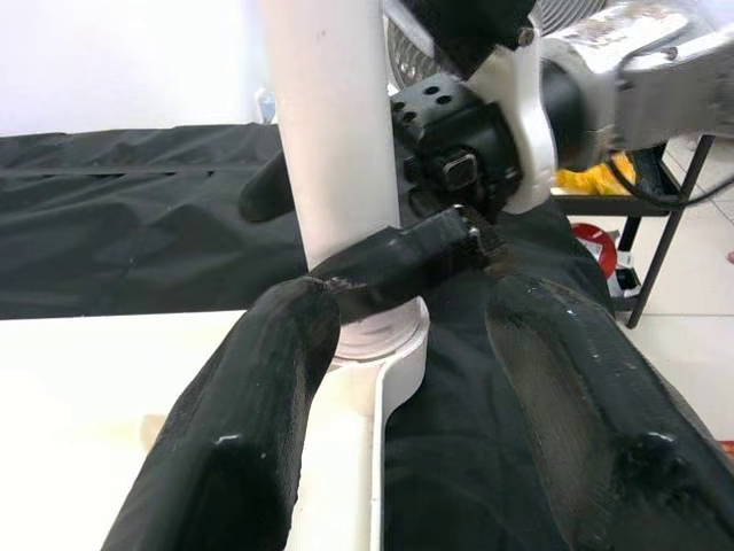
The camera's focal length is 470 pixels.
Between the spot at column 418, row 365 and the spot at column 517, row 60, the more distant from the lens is the spot at column 418, row 365.
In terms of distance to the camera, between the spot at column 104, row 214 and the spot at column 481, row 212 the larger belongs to the spot at column 104, row 214.
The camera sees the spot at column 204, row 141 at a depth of 44.5 centimetres.
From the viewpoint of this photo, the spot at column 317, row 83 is 15.1 centimetres away.
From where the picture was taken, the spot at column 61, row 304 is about 28.1 centimetres away.
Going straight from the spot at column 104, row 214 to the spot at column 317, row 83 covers 28.5 centimetres.
